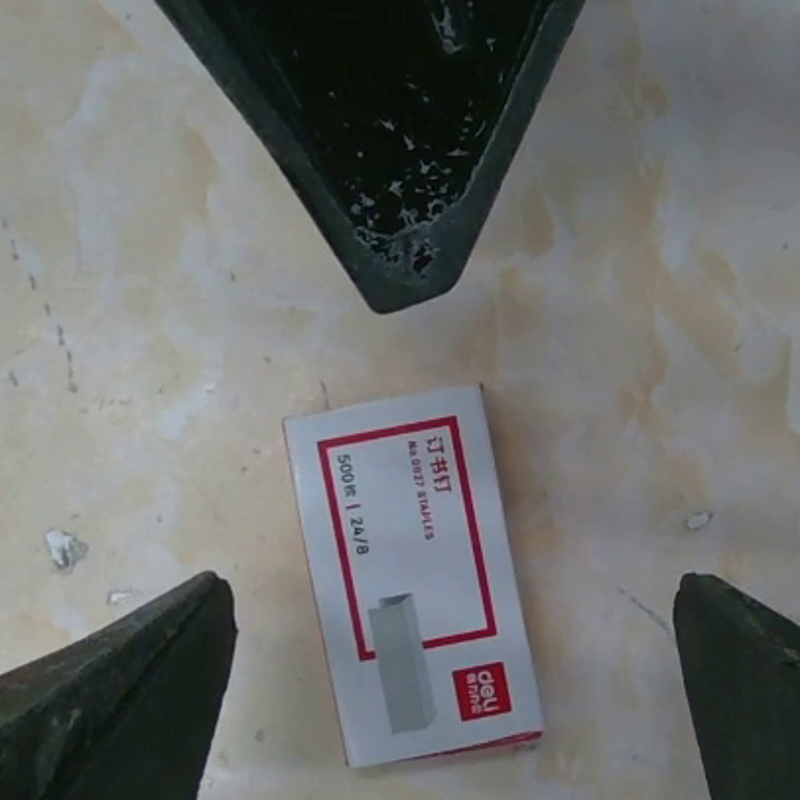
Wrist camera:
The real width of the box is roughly 3.8 centimetres.
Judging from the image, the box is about 6.8 centimetres long.
